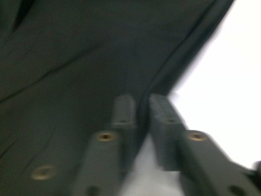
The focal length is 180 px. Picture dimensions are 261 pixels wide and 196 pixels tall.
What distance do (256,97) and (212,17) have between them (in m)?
0.08

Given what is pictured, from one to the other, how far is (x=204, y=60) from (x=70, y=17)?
144 mm

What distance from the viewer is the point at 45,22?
19.1 centimetres

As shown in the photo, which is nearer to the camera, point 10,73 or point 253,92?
point 253,92

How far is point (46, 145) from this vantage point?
0.12 metres

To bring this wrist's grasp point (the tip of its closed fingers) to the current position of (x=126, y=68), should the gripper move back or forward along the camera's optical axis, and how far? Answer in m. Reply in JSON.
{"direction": "forward", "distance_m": 0.037}

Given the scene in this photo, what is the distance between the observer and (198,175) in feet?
0.18

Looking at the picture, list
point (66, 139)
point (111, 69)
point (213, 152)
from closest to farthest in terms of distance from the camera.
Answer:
point (213, 152)
point (66, 139)
point (111, 69)

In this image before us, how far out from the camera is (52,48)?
0.18 metres

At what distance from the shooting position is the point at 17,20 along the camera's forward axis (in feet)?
0.65

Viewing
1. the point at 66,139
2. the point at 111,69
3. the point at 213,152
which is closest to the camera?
the point at 213,152

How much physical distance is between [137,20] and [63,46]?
0.254 feet

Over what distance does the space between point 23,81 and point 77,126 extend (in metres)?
0.08

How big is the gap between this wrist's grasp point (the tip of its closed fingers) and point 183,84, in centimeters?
3.6

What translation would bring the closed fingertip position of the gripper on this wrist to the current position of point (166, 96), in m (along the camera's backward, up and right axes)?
(-0.008, 0.008, 0.019)

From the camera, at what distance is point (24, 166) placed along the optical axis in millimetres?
112

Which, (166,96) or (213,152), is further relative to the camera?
(166,96)

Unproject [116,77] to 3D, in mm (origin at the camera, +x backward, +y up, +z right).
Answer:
(-146, 17, -11)

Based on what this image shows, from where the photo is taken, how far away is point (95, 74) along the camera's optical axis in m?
0.15

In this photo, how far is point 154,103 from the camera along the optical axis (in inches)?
3.66

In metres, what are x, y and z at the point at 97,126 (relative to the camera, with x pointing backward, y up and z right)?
(-0.123, -0.020, -0.023)

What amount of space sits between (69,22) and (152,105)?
0.15m

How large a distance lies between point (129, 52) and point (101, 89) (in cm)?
4.4

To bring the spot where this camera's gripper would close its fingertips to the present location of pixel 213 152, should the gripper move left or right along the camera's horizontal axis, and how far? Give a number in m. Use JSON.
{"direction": "right", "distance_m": 0.022}

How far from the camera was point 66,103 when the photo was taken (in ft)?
0.46

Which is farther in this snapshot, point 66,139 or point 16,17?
point 16,17

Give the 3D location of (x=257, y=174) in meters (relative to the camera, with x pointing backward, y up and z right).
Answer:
(-0.052, -0.022, 0.037)
